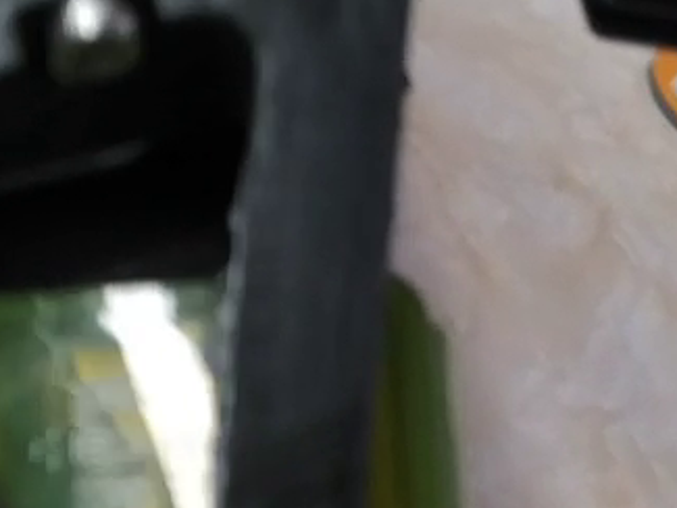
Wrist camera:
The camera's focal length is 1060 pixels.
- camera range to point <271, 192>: 7 cm
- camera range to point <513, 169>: 34 cm
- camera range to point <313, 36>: 7 cm
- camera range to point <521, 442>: 28 cm
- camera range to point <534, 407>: 29 cm
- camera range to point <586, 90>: 39 cm
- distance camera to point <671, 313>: 33 cm
